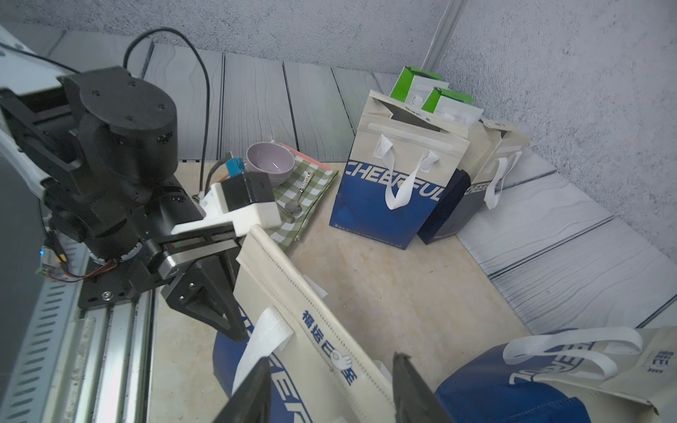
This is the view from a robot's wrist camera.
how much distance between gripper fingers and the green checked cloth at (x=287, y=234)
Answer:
406 mm.
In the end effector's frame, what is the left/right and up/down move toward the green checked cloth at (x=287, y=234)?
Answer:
99 mm to the left, then 147 mm down.
